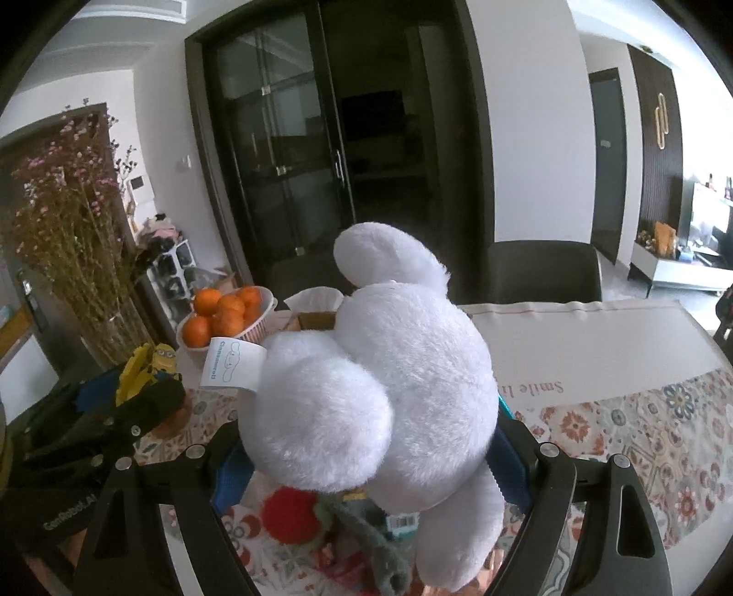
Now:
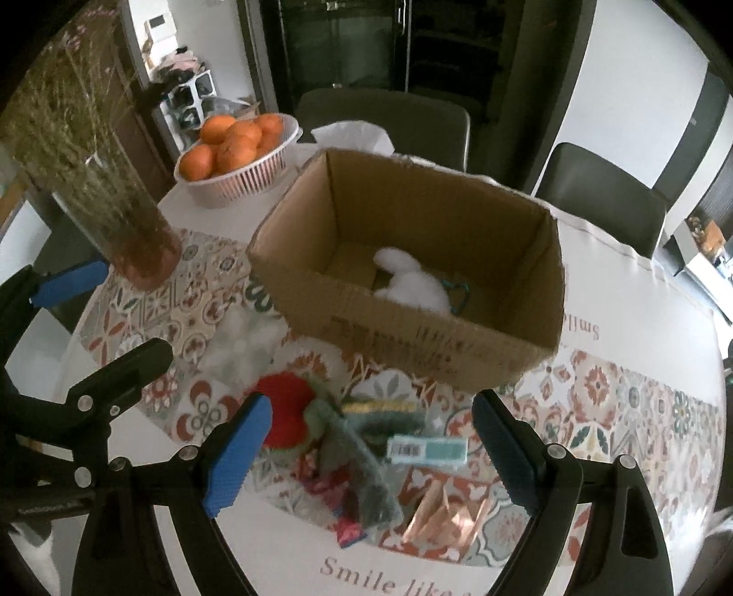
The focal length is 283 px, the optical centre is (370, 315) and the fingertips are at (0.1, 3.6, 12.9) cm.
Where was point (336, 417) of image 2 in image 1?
[339, 505]
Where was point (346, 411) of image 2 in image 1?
[346, 500]
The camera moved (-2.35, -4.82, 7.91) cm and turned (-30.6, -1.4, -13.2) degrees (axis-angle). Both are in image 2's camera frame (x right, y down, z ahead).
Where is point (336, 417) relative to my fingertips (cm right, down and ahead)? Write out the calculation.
Match in image 1: (339, 505)
Lens distortion: too large to triangulate
Depth by eye ~ 21.0 cm
Right of the camera ~ -2.7 cm
Down from the camera ~ 7.9 cm
From the fingertips = (right, down, depth) - fingertips = (-2.7, 7.9, 21.0) - (0.1, 3.6, 12.9) = (-2.8, 4.3, 8.1) cm
Is that point where the fingertips would close? no
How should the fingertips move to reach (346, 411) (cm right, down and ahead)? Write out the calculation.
Match in image 1: (346, 500)
Lens distortion: too large to triangulate
Depth by eye ~ 21.9 cm
Right of the camera ~ -2.0 cm
Down from the camera ~ 7.7 cm
From the fingertips = (right, down, depth) - fingertips = (-2.0, 7.7, 21.9) - (0.1, 3.6, 12.9) = (-2.1, 4.1, 9.0) cm
Is that point where the fingertips would close? no
